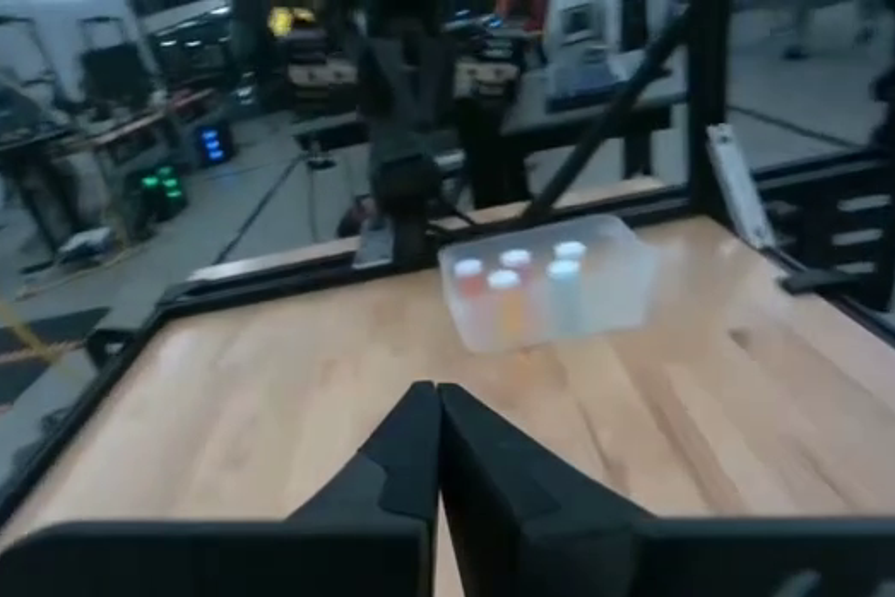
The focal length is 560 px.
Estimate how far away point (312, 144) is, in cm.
117.9
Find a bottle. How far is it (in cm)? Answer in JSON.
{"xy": [563, 271], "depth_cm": 49.6}
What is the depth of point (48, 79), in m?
3.975
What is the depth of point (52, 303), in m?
3.630
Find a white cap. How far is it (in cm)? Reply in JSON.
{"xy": [503, 281], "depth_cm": 51.0}
